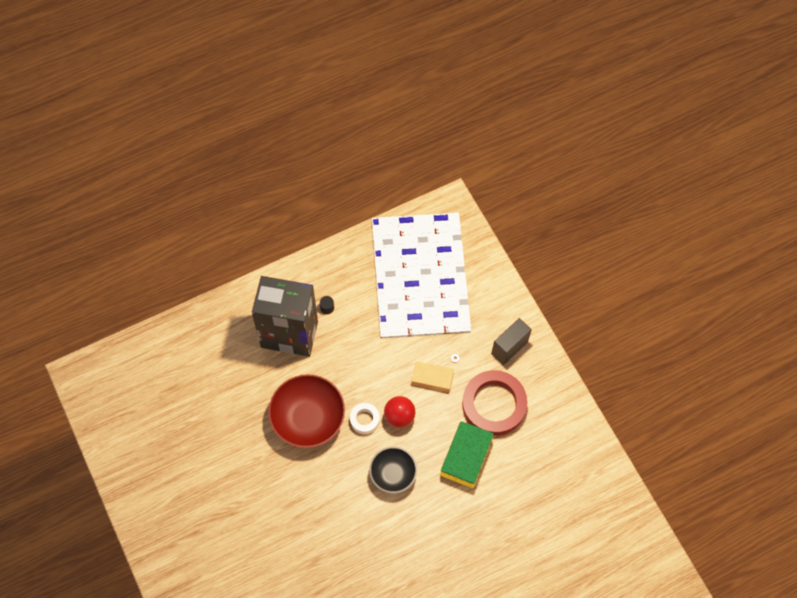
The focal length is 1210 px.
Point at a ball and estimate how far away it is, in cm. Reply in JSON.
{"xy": [399, 412], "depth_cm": 209.4}
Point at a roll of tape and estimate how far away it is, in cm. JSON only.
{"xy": [503, 382], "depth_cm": 215.2}
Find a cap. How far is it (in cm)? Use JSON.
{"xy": [327, 304], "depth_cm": 220.2}
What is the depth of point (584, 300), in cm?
314.8
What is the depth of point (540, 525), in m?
2.07
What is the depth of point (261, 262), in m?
3.18
